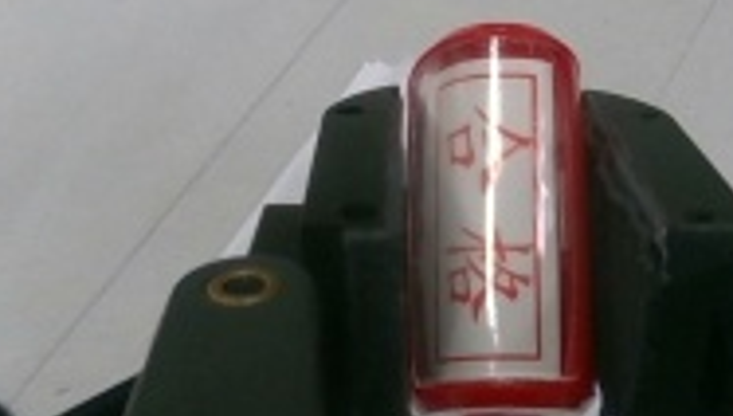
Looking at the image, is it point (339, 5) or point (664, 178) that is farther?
point (339, 5)

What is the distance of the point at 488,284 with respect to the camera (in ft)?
0.323

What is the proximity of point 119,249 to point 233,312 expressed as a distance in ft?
0.473

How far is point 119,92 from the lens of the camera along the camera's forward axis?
0.234 metres

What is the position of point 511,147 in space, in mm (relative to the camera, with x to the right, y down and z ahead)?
(18, -7, 102)

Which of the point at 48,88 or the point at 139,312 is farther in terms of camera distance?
the point at 48,88

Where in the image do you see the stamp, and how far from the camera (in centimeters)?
(499,225), 10.0 centimeters

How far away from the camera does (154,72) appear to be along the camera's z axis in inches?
9.33

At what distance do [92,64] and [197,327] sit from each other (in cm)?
18.1

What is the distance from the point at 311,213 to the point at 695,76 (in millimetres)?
181

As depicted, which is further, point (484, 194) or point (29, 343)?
point (29, 343)

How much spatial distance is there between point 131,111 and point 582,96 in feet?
0.494

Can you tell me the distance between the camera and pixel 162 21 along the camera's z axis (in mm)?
245

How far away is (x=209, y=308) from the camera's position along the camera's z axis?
0.253 feet

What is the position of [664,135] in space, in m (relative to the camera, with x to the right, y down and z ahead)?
(0.035, -0.009, 0.099)

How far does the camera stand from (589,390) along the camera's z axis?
0.098 metres

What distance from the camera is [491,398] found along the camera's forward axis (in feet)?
0.314

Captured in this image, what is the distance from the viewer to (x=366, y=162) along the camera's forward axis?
97 millimetres
